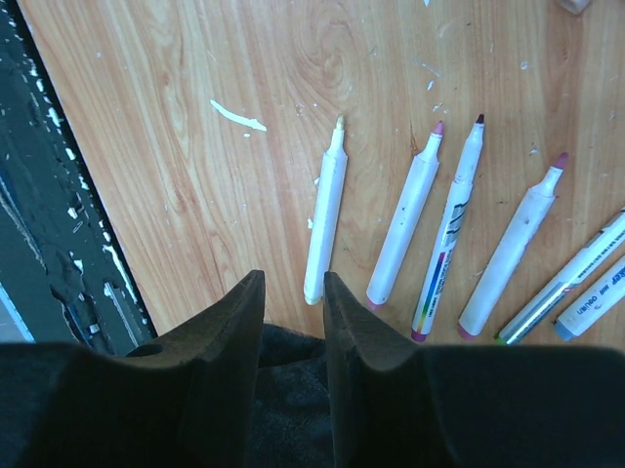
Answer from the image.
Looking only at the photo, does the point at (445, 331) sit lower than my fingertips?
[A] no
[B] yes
B
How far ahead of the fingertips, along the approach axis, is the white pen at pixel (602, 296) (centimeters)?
1.7cm
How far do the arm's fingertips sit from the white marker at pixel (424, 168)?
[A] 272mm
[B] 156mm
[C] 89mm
C
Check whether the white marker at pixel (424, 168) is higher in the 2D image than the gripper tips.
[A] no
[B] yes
B
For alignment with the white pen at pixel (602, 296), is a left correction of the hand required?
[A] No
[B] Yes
A
